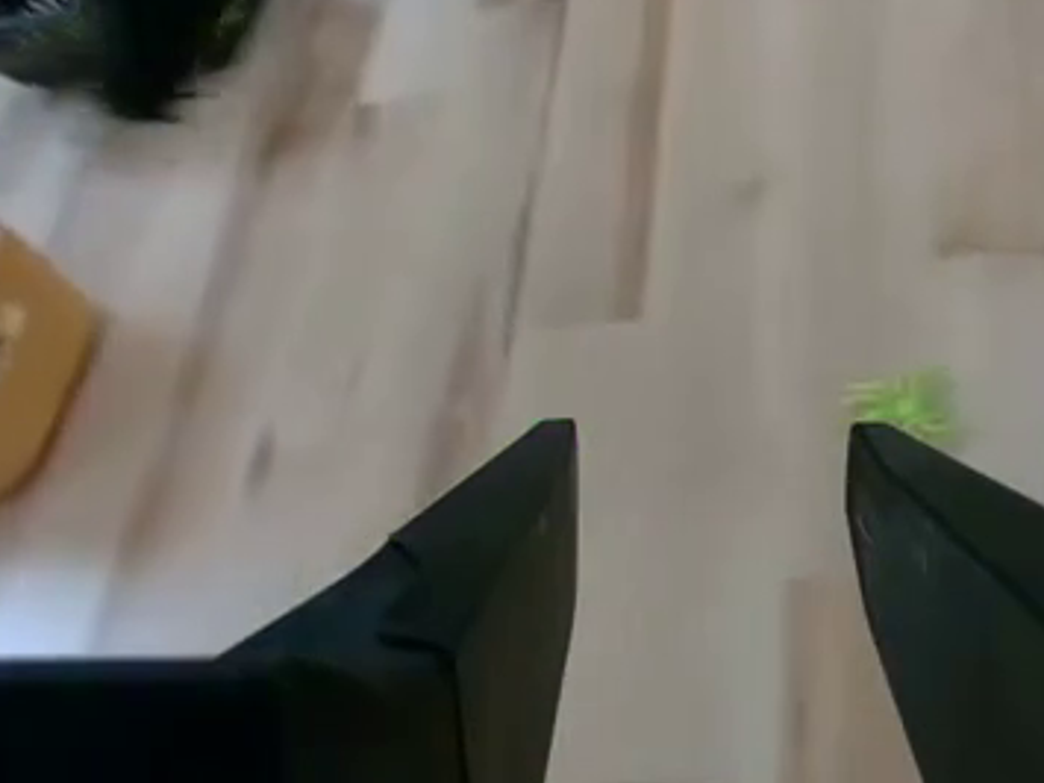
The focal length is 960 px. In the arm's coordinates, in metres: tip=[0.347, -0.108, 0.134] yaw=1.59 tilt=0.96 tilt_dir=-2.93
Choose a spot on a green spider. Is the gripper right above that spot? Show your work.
Green spider: at (901, 398)
Where the gripper would land: (837, 701)
Offset right in the picture ≈ 0.026 m
Offset up in the picture ≈ 0.074 m
Picture right, in the arm's axes = (cos(yaw), sin(yaw)) = (cos(1.59), sin(1.59)) = (-0.019, 1.000)
Picture up, in the arm's axes = (-sin(yaw), cos(yaw)) = (-1.000, -0.019)
Move = offset right * picture right + offset up * picture up = 0.026 * (-0.019, 1.000) + 0.074 * (-1.000, -0.019) = (-0.074, 0.025) m
New position = tip + move = (0.347, -0.108) + (-0.074, 0.025) = (0.273, -0.083) m
Length of the move = sqrt((-0.074)^2 + 0.025^2) = 0.078 m
Lined up (within 0.02 m)? 0.078 >= 0.02, so no
